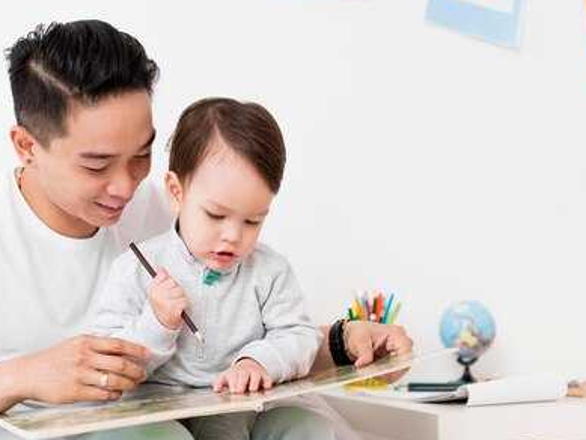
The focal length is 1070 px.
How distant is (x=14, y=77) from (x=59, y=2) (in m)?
0.63

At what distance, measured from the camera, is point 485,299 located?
231cm

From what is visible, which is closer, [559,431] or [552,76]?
[559,431]

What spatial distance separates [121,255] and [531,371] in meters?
1.18

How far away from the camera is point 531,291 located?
7.66 ft

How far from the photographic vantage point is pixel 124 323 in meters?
1.35

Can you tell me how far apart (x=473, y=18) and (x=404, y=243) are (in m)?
0.51

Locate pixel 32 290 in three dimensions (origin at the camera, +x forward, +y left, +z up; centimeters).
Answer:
(145, 35, -9)

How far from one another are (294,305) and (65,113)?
39 cm

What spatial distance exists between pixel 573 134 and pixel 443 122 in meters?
0.31

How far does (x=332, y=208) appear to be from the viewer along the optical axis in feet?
7.22

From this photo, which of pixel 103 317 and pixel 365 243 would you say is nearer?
pixel 103 317

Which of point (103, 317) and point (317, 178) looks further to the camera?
point (317, 178)

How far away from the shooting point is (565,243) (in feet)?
7.73

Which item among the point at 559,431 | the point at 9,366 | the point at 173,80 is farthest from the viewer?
the point at 173,80

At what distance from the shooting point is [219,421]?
4.50ft

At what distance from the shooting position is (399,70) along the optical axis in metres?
2.26

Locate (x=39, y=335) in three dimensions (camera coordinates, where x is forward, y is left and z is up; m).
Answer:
(1.45, 0.34, -0.16)

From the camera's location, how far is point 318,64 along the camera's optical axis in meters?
2.20

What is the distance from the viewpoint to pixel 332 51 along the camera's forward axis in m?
2.21

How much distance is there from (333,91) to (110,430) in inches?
44.2

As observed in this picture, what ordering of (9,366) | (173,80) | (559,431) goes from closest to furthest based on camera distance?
(9,366) → (559,431) → (173,80)

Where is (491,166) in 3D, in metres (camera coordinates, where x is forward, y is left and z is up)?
(2.32, -0.43, 0.12)
